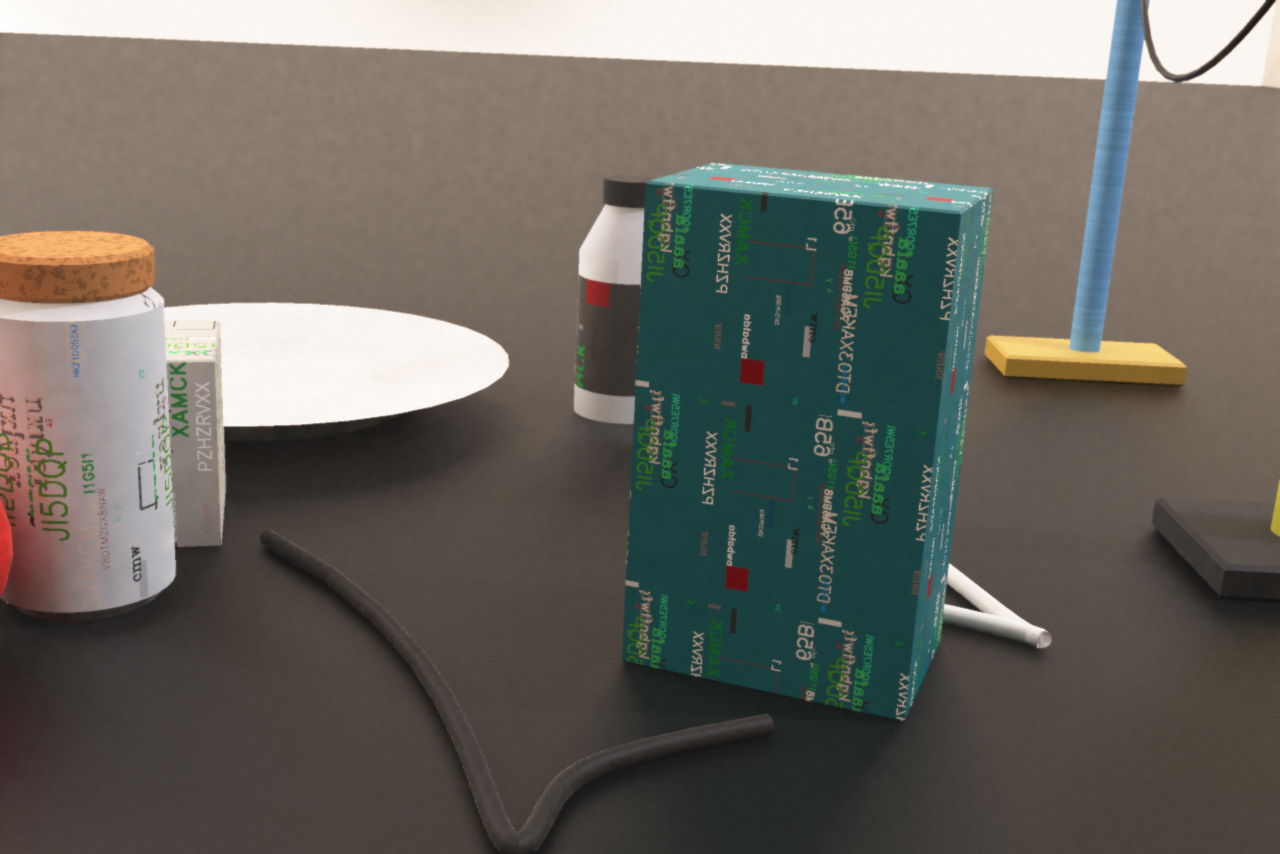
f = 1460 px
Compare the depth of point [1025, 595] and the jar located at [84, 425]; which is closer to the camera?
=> the jar located at [84, 425]
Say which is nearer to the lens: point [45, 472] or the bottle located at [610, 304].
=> point [45, 472]
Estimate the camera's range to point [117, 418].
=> 49.1 centimeters
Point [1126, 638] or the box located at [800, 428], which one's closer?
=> the box located at [800, 428]
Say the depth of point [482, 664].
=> 49.3 centimeters
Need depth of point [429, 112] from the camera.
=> 255.2 centimeters
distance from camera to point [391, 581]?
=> 55.7 centimeters
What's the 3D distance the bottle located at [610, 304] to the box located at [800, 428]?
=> 31.6 centimeters
